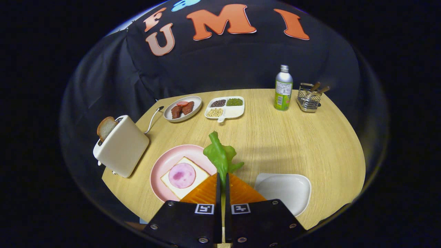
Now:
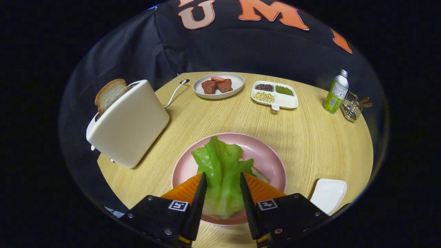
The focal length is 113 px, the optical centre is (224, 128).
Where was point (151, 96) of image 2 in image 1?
[133, 126]
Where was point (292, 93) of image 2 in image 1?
[241, 103]
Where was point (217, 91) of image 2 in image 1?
[182, 114]
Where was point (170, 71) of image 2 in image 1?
[149, 98]
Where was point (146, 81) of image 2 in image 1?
[127, 116]
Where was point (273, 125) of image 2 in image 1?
[219, 135]
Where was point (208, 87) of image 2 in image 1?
[174, 113]
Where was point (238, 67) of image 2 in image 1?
[204, 85]
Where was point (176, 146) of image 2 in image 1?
[154, 159]
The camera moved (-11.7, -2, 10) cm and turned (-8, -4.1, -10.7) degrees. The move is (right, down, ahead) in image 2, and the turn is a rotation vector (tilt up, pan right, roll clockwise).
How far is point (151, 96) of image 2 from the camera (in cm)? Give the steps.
Same point in image 1: (133, 126)
Lens distortion: too large to triangulate
Depth by eye ≈ 22.5 cm
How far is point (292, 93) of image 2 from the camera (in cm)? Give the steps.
Same point in image 1: (241, 103)
Lens distortion: too large to triangulate
Depth by eye ≈ 34.5 cm
